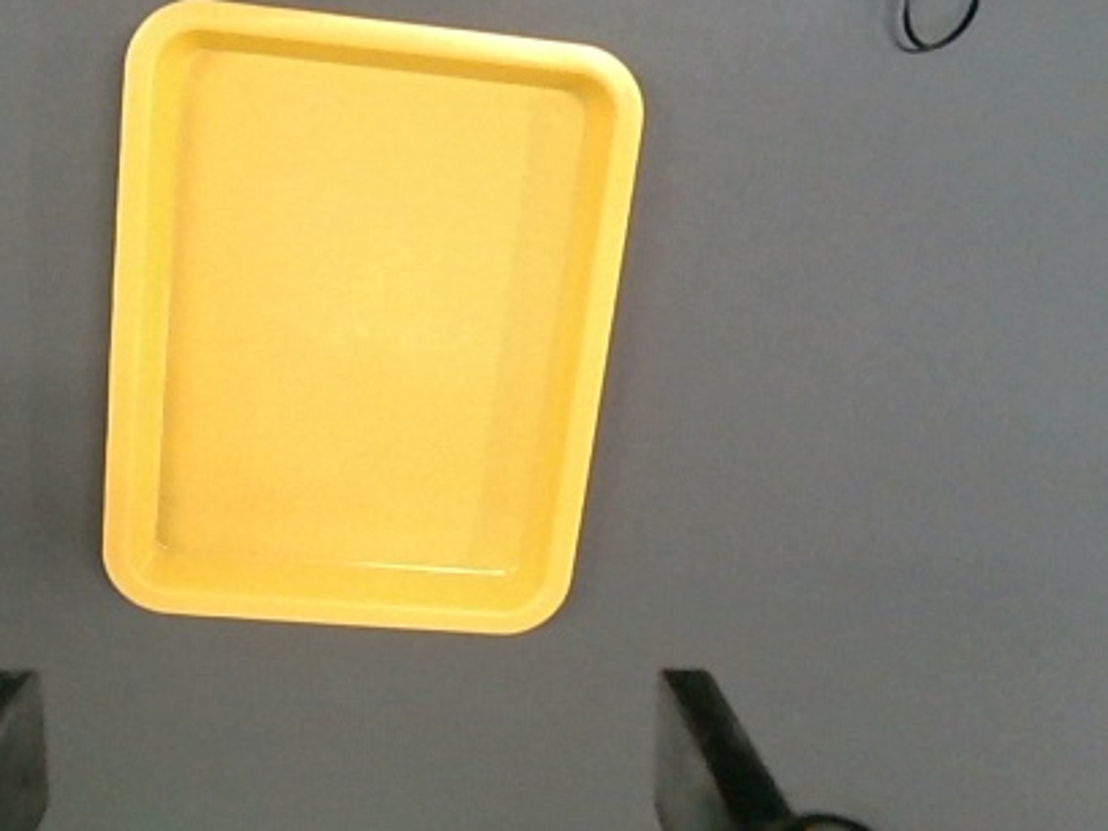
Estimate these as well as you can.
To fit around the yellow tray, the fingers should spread 266mm.
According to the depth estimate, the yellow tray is 575mm from the camera.
